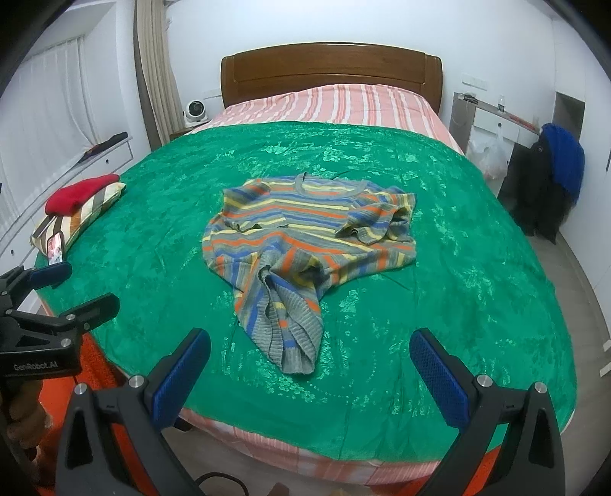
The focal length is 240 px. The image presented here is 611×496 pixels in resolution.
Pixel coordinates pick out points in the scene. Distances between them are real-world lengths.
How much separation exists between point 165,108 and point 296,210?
2.344 metres

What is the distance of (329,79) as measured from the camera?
4.539ft

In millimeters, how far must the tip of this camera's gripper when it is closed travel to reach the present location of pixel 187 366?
71

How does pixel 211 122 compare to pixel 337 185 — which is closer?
pixel 337 185

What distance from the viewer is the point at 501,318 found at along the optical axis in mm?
253

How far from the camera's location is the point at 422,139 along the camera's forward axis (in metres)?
0.840

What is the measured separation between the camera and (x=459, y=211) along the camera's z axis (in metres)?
0.447

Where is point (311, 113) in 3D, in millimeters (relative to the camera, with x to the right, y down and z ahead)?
(17, -879, 1224)

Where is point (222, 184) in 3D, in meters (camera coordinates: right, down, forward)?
(-0.219, -0.193, 0.553)

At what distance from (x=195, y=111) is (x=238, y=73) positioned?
22.11 inches

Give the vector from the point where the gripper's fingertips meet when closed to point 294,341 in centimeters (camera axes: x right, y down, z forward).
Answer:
(-1.6, 5.4, 11.8)

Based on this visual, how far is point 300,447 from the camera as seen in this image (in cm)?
18.5

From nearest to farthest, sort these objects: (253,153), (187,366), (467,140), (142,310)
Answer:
(187,366) → (142,310) → (253,153) → (467,140)

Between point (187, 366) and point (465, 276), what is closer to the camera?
point (187, 366)

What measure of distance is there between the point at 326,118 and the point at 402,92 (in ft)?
2.092

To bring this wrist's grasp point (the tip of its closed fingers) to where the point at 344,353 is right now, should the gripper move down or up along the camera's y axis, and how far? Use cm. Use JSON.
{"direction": "down", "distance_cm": 7.1}

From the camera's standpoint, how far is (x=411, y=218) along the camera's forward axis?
1.423ft

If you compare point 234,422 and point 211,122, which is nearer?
point 234,422

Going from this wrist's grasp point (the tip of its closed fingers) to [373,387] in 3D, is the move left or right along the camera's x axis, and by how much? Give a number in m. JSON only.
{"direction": "right", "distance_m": 0.070}

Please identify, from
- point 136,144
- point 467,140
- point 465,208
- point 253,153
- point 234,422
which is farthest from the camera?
point 136,144

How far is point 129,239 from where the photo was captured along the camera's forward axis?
1.336 feet

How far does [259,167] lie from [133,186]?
1.547 feet

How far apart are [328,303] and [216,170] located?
548 mm

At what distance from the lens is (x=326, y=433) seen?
7.49 inches

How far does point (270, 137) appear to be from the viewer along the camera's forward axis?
852mm

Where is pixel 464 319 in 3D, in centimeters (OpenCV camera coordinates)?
(21.7, 8.5, 26.6)

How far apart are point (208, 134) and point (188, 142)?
13.0cm
